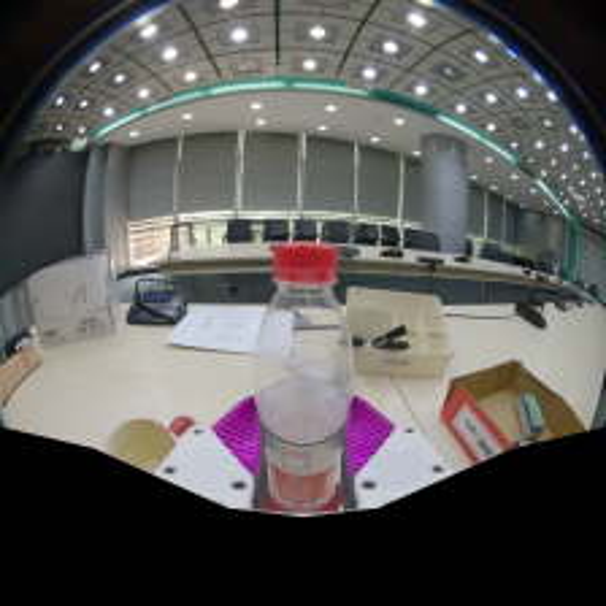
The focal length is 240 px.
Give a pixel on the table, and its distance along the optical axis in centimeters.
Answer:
(109,366), 35.9 centimeters

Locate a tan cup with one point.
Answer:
[142, 442]

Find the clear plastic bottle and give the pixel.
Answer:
[304, 380]

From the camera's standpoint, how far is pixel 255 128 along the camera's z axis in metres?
3.89

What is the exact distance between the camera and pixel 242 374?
408 millimetres

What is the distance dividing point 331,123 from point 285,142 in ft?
4.03

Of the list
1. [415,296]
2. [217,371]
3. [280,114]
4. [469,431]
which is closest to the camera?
[469,431]

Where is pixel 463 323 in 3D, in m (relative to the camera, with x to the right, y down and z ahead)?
(0.524, 0.071, 0.645)

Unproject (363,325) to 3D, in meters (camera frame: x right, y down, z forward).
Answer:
(0.127, 0.052, 0.492)

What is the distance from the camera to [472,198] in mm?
5271

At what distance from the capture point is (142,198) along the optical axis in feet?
12.62

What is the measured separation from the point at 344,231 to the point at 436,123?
3.04 metres

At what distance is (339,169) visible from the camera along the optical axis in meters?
4.87

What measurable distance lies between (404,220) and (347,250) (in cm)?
491.0

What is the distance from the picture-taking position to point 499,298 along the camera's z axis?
2.32 meters

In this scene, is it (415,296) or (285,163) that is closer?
(415,296)

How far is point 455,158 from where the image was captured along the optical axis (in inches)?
118.33

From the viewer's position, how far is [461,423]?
246 mm

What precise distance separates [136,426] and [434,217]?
4.67m

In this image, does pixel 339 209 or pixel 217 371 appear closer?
pixel 217 371
